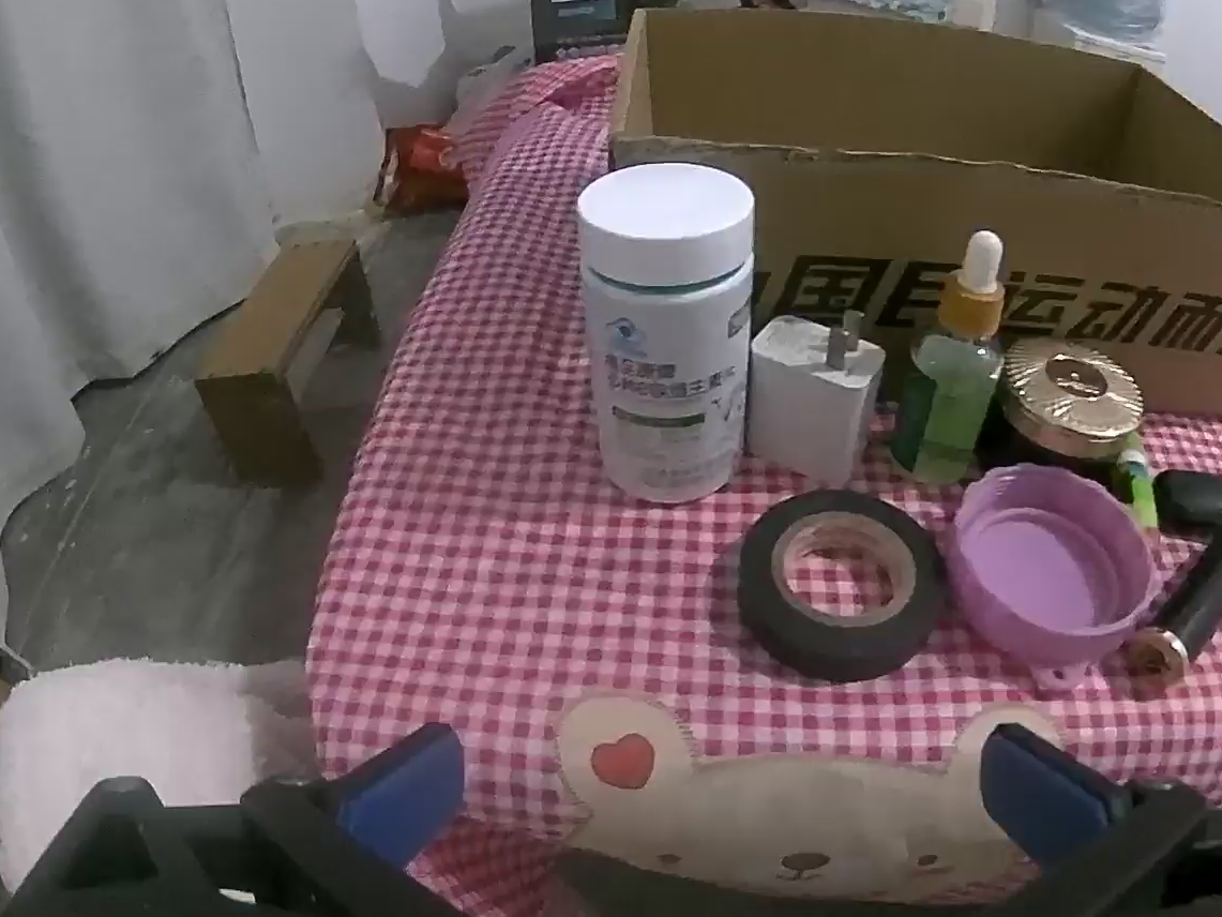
Edge to edge, the white pill bottle seen at (664,231) spans 5.0 cm.
From the image, the width of the black tape roll seen at (813,643) is estimated at 6.6 cm.
The distance between the lens and the white pill bottle seen at (664,231) is 20.7 cm.
The cardboard box seen at (843,174) and the dropper bottle seen at (956,357) sit about 7.3 cm from each other.
The scene depth at the black tape roll seen at (813,643) is 23.5 cm.
